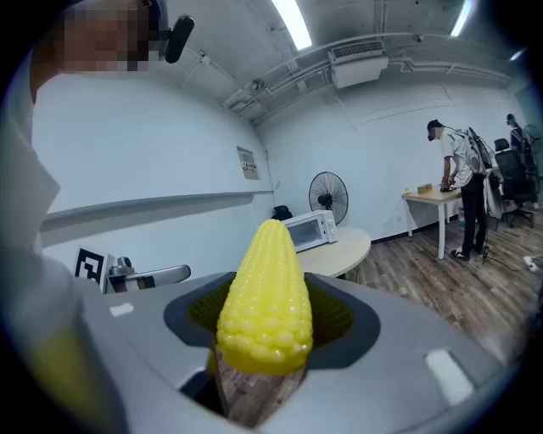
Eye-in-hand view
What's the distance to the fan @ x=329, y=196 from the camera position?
Around 1.74 meters

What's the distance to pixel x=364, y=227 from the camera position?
Around 2.02 meters

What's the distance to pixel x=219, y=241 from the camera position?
Around 1.35 meters

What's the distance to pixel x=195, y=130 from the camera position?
Around 1.17 meters

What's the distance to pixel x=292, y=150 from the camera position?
Around 2.33 meters

